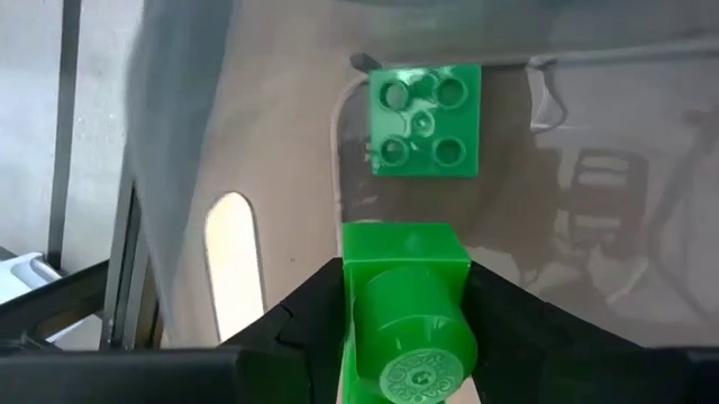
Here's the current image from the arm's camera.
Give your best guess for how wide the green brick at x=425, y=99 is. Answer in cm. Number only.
3.1
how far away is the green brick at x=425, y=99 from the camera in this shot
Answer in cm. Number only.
10.4
